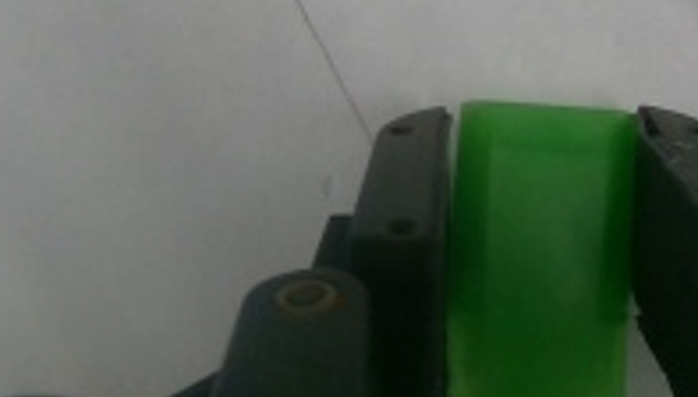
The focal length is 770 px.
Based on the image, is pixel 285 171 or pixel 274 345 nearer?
pixel 274 345

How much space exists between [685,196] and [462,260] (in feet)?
0.09

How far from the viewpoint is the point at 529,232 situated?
8.6 centimetres

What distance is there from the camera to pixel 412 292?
7.5 cm

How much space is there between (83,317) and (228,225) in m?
0.03

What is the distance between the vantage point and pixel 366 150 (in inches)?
4.46

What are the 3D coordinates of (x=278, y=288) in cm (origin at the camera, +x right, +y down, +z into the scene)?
(-0.6, 0.8, 7.4)

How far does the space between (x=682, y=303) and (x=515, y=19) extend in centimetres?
5.1

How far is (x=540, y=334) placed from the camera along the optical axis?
8.5cm

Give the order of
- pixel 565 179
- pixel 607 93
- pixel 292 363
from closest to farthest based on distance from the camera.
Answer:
pixel 292 363 < pixel 565 179 < pixel 607 93

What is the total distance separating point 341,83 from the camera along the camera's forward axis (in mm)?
114

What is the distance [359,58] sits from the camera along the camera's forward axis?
0.374 ft

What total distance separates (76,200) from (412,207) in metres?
0.06

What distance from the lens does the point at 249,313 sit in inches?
2.80

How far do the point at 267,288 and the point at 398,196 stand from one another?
0.64 inches

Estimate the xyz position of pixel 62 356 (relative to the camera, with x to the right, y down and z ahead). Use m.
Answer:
(-0.040, 0.022, 0.120)

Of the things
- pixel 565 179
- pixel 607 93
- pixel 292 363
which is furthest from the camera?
pixel 607 93

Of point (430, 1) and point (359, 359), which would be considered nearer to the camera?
point (359, 359)

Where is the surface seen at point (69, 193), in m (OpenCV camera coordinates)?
(-0.040, -0.001, 0.121)

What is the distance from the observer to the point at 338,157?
4.48 inches

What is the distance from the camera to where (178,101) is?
118 mm

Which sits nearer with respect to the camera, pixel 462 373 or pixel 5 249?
pixel 462 373

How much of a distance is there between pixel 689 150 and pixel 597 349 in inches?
0.96
